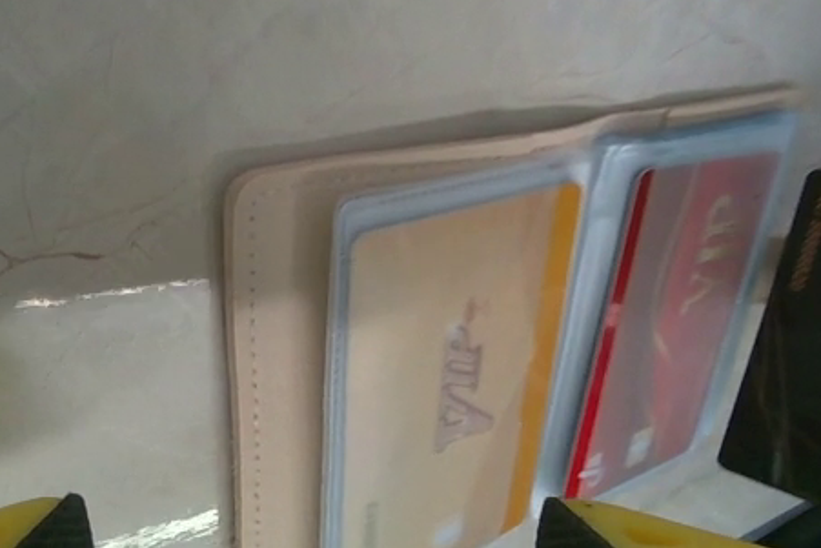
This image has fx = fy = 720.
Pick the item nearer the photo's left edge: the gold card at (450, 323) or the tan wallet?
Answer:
The tan wallet.
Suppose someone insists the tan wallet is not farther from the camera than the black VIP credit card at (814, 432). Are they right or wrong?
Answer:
Right.
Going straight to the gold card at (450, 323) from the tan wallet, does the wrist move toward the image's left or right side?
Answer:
Right.
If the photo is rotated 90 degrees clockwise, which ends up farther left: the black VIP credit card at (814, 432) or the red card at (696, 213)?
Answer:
The black VIP credit card.
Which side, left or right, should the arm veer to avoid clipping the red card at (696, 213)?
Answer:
Left.
